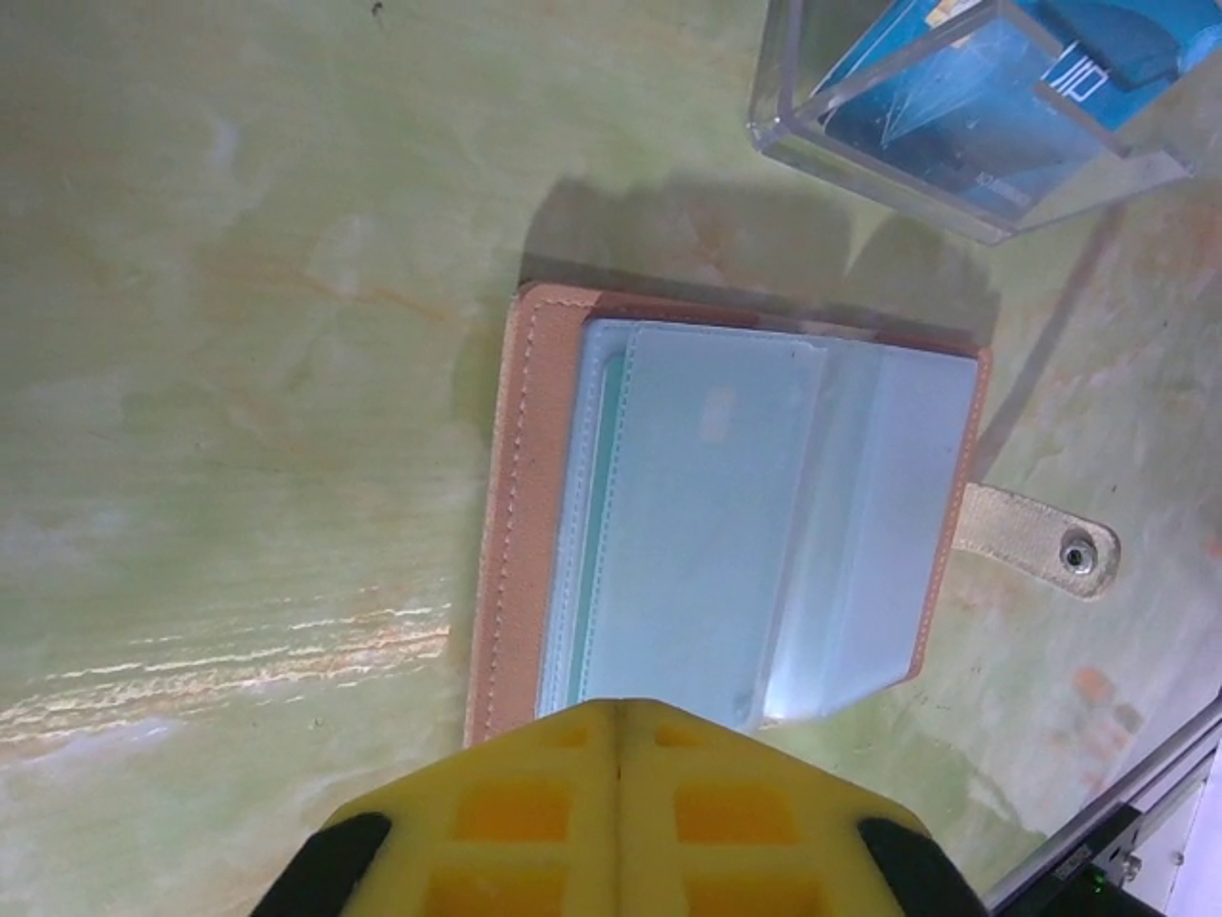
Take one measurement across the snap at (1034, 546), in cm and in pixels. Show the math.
Physical span ≈ 2.0 cm
Opposite edges: (1025, 571), (1049, 506)
Span in the image = √((1049 − 1025)² + (571 − 506)²) = 69 px
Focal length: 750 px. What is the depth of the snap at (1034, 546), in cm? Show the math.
Depth = focal length × physical span / span in the image = 750 × 2.0 / 69 = 21.7 cm
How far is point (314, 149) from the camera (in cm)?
10.2
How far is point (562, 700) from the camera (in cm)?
14.3
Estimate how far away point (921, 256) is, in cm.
19.4
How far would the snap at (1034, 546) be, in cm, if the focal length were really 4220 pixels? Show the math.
Depth = focal length × physical span / span in the image = 4220 × 2.0 / 69 = 122.3 cm
